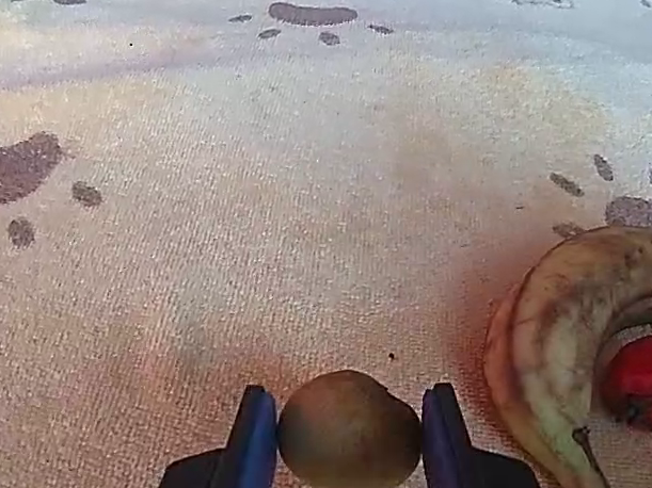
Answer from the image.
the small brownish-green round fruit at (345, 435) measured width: 2.8 cm
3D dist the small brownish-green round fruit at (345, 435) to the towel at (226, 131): 14.0 cm
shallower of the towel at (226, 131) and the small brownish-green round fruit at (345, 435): the small brownish-green round fruit
